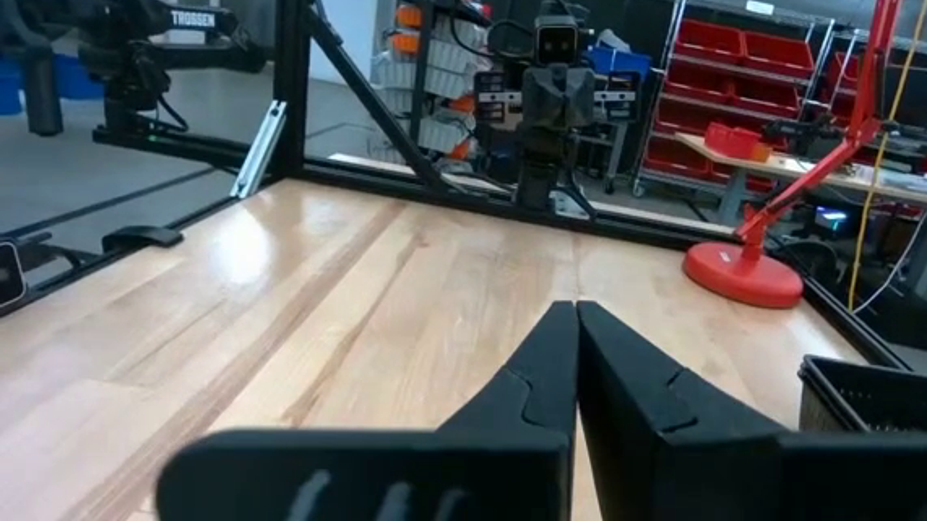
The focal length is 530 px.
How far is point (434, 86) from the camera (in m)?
2.952
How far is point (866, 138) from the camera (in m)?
0.671
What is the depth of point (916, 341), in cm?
281.3
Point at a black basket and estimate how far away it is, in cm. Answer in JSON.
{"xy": [918, 396], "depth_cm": 37.8}
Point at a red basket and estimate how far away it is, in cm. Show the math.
Pixel: (776, 55)
Edge pixels: (748, 50), (812, 61)
Apparent span = √((812 − 748)² + (61 − 50)²) = 65 px
Real span ≈ 51.6 cm
Distance = focal length × real span / apparent span = 530 × 51.6 / 65 = 420.7 cm
